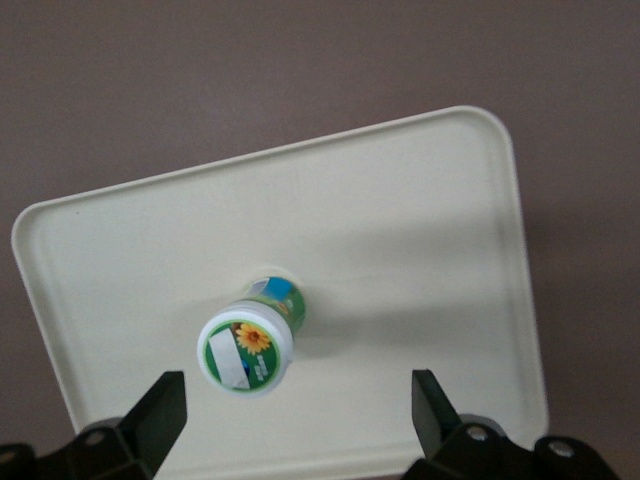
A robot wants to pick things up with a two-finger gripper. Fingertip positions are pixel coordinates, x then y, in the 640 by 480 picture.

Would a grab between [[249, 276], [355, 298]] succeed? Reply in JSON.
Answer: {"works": false, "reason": "slips"}

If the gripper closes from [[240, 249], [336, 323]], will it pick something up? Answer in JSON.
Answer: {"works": false, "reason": "slips"}

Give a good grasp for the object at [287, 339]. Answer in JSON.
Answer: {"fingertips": [[207, 301], [304, 367]]}

